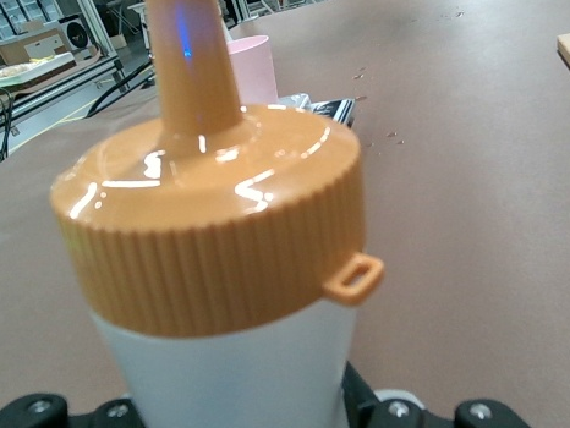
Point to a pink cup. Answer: (250, 69)
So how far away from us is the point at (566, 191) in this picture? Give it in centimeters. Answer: ~32.8 centimetres
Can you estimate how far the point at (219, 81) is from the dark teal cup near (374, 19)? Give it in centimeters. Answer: dark teal cup not visible
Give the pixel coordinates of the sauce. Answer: (220, 303)
